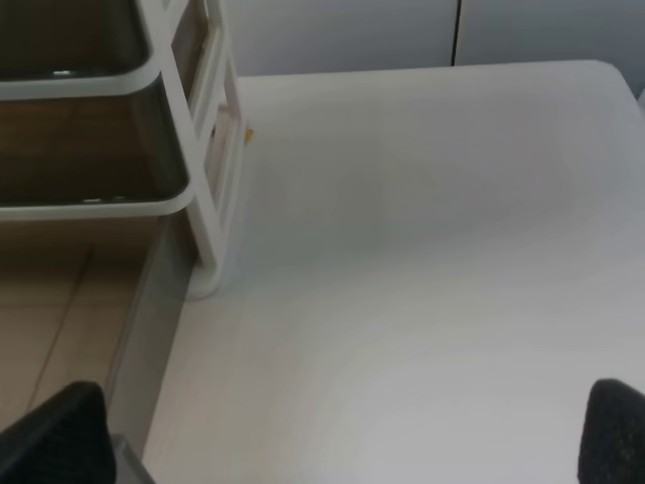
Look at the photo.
(1) Which is nearer to us in this shot, the surface at 31,234 or the surface at 125,44? Return JSON.
Solution: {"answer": "surface at 125,44"}
(2) how far between the surface at 497,436 and the surface at 125,44
Report lengths in cm. Return JSON.
Solution: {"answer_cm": 31.7}
(3) Please tell me the depth of the surface at 497,436 as seen from the camera. Report lengths in cm. Return JSON.
Solution: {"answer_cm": 38.8}
(4) Find the distance between the surface at 517,156 and the surface at 31,234. Report lengths in cm. Return JSON.
Solution: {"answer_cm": 43.3}
(5) Checking: how far is the surface at 302,331 from the surface at 480,297? Report lengths in cm. Return JSON.
Solution: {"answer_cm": 13.7}
(6) Camera-to-surface at 321,108 range? Report lengths in cm. Return JSON.
Solution: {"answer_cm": 63.2}
(7) Say how much deeper the surface at 517,156 sits than the surface at 480,297. Report lengths in cm. Return JSON.
Solution: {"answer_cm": 10.5}
